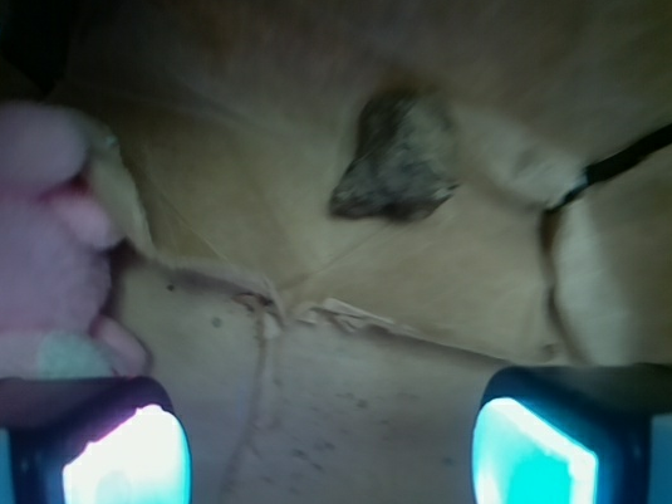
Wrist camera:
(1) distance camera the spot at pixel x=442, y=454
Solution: Somewhere near 11.3 cm.
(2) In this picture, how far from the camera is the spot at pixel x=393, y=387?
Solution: The depth is 11.5 cm.
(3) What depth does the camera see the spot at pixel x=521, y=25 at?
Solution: Roughly 11.0 cm.
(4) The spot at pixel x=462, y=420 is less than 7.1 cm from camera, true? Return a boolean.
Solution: false
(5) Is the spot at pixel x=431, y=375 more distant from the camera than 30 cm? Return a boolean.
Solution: false
